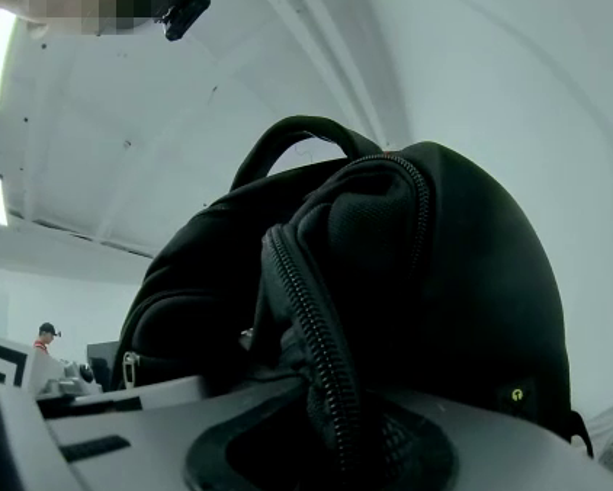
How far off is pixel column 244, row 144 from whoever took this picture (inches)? 101.0 inches
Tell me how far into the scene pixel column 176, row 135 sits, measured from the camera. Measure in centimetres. 223.0 centimetres
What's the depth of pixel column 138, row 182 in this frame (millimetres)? 2669 millimetres
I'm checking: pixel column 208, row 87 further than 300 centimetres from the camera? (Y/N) N
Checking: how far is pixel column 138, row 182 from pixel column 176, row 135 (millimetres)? 1005 millimetres
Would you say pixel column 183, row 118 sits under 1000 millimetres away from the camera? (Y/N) N
